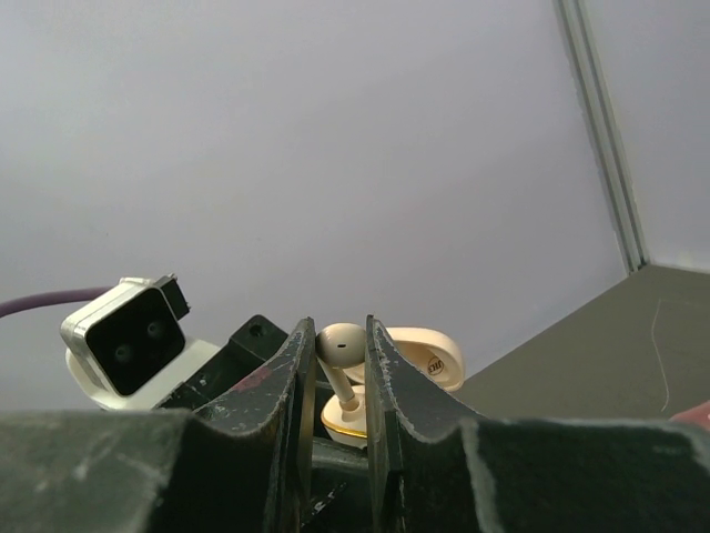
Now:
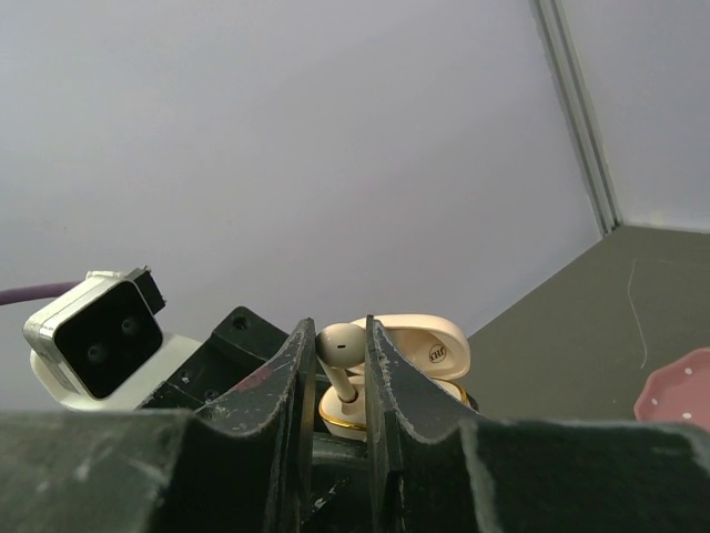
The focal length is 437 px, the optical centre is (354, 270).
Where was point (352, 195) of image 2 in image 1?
[379, 220]
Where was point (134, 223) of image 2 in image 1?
[171, 234]
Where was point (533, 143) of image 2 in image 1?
[560, 178]
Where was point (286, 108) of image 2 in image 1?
[322, 133]
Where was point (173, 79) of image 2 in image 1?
[218, 101]
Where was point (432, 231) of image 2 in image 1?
[455, 259]
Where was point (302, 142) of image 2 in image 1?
[335, 166]
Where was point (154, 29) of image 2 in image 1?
[205, 55]
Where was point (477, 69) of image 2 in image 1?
[509, 104]
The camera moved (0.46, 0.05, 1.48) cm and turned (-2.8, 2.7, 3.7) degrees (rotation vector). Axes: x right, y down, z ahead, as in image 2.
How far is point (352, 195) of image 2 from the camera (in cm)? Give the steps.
Same point in image 1: (379, 220)
Lens distortion: small
With the camera's turn undone = (379, 220) rotated by (2.8, -2.7, -3.7) degrees = (355, 197)
Parallax in x = 355 − 352 = 3 px, too small to triangulate
Estimated depth ≈ 62.5 cm
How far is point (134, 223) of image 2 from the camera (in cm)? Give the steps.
Same point in image 1: (171, 234)
Lens distortion: small
With the camera's turn undone = (171, 234) rotated by (2.8, -2.7, -3.7) degrees = (143, 224)
Parallax in x = 143 − 134 = 9 px, too small to triangulate
Estimated depth ≈ 53.3 cm
